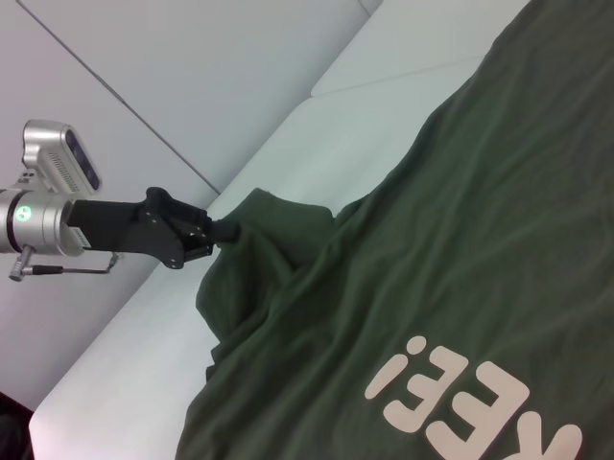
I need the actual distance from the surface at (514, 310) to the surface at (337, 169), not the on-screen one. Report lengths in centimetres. Somewhere around 34.8 centimetres.
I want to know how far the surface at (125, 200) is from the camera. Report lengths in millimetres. Somewhere near 836 millimetres.
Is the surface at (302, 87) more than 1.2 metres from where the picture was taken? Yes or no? No
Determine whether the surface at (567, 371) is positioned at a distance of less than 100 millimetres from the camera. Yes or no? No
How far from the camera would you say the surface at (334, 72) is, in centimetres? That's 89.5 centimetres.
